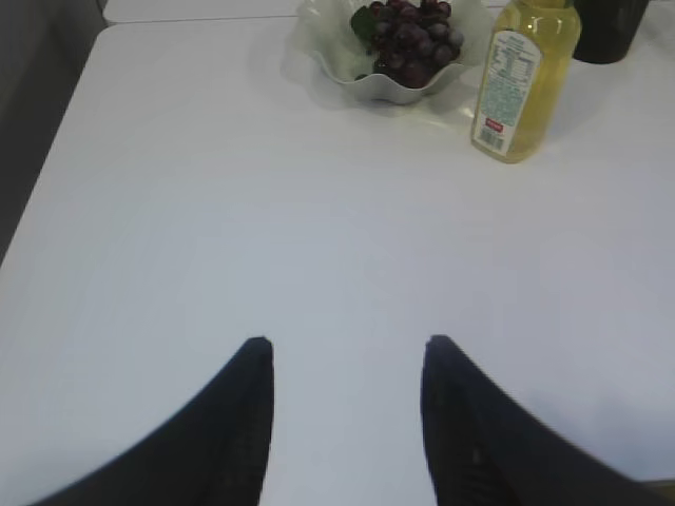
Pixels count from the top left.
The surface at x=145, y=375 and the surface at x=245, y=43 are four hundred twenty-six millimetres apart.
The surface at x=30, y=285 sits four hundred twenty-three millimetres from the camera.
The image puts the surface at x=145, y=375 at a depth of three hundred seventy-two millimetres.
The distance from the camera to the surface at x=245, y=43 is six hundred thirty-five millimetres.
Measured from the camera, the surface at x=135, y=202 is four hundred seventy-six millimetres away.
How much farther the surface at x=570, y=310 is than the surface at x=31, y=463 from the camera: fifty-seven millimetres.
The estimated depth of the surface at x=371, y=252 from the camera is four hundred thirty-four millimetres.
